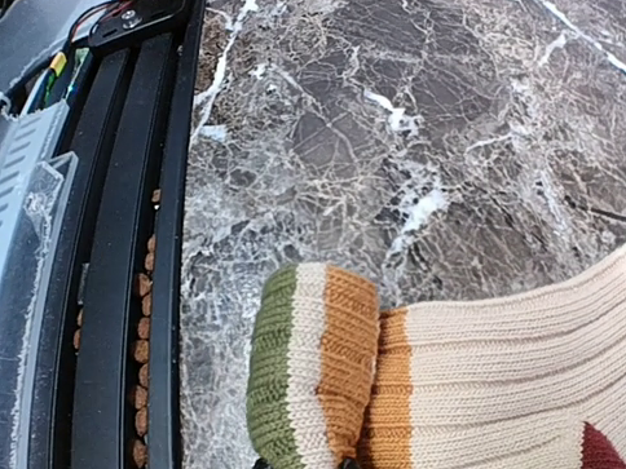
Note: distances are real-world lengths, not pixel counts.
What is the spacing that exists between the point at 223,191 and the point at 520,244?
0.103 metres

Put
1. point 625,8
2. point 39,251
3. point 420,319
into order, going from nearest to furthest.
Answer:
point 420,319 < point 39,251 < point 625,8

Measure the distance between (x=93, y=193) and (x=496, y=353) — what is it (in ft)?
0.554

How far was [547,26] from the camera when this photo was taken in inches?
7.08

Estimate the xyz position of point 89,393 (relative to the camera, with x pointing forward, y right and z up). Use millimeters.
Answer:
(124, -72, -51)

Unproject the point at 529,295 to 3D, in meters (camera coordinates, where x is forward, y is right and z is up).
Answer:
(0.110, 0.059, -0.016)

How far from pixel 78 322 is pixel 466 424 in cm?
13.6

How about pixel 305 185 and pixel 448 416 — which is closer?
pixel 448 416

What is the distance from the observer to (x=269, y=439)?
0.268 feet

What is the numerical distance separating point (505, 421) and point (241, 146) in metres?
0.133

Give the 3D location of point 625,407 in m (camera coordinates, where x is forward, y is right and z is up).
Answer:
(0.088, 0.080, -0.043)

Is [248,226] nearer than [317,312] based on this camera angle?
No

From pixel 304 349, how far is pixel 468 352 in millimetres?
41

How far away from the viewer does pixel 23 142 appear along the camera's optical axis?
209mm

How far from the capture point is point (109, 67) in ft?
0.776

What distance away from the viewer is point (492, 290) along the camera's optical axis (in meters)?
0.118

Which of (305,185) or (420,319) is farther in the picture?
(305,185)

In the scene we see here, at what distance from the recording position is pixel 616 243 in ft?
0.381

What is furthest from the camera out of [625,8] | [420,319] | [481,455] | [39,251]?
[625,8]

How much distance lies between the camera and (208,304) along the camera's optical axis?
135 millimetres

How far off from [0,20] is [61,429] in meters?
0.523

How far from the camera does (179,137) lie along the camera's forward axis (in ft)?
0.598

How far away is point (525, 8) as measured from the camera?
191 mm
